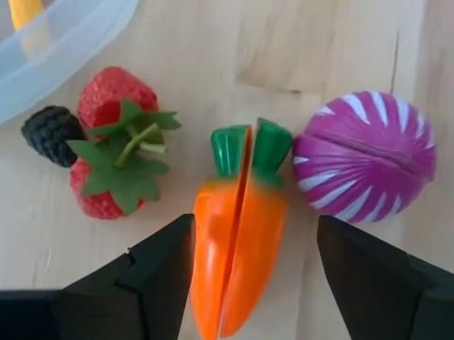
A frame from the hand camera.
the blackberry distance along gripper axis (mm): 28
approach-axis distance from the gripper tips to the purple white-striped ball (mm): 8
Euclidean distance to the orange carrot from fingertips (mm): 10
the blackberry offset from gripper (L/R) (mm; count right as positive): -84
shift to point the jaws at the purple white-striped ball (mm; count right and down as positive): 37, -25
Fingers up or down in cam image for the blackberry: up
